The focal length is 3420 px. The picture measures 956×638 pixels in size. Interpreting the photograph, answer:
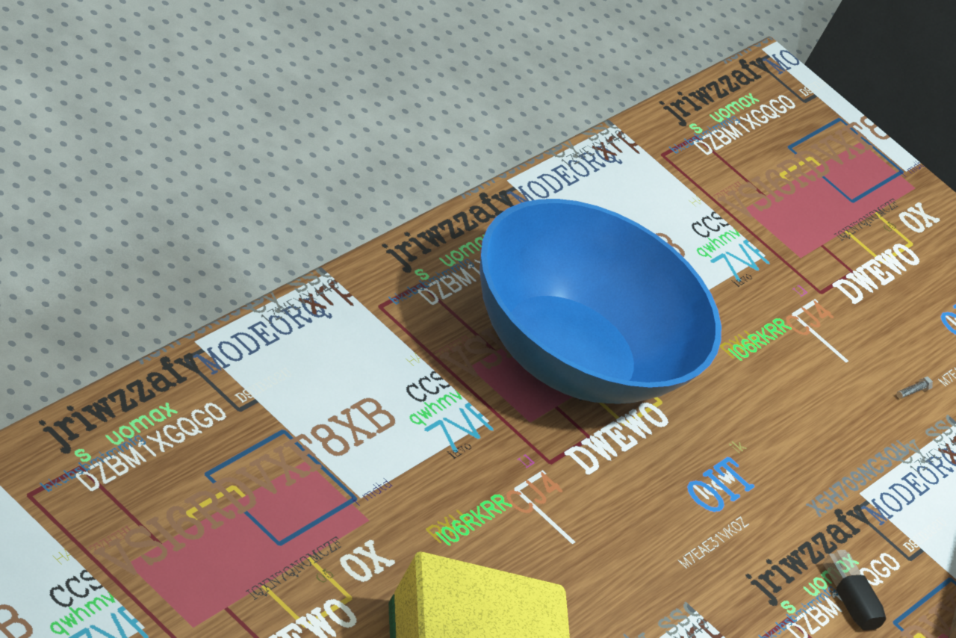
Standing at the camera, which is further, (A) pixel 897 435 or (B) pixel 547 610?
(A) pixel 897 435

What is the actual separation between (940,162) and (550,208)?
134.9 centimetres

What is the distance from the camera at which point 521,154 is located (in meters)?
2.756

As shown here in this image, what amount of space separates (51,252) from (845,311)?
35.09 inches

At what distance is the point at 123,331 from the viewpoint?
95.51 inches

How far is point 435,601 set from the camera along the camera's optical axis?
4.607ft

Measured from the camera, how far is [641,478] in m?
1.563

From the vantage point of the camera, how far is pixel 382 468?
4.923 feet

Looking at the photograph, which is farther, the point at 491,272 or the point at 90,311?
the point at 90,311

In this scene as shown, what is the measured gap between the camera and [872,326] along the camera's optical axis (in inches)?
67.46

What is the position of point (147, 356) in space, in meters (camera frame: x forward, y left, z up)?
(1.493, 0.144, -0.016)

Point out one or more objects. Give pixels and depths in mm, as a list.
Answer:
- bolt (916, 388): 1683 mm

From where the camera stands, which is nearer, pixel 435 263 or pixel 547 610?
pixel 547 610

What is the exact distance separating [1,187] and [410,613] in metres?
1.144

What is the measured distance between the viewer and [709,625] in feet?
4.953

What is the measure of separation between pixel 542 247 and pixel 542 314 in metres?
0.033

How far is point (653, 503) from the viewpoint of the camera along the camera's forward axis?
5.096ft

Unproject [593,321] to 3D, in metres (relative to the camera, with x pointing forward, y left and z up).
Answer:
(1.623, -0.055, -0.001)
